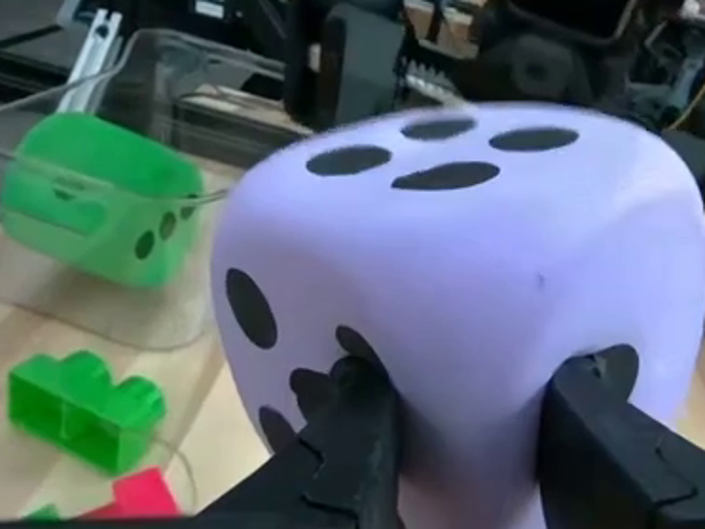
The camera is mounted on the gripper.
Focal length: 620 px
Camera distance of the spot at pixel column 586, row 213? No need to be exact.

87 mm.

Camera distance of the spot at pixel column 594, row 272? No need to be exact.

88 mm.

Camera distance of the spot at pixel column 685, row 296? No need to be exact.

109 mm.

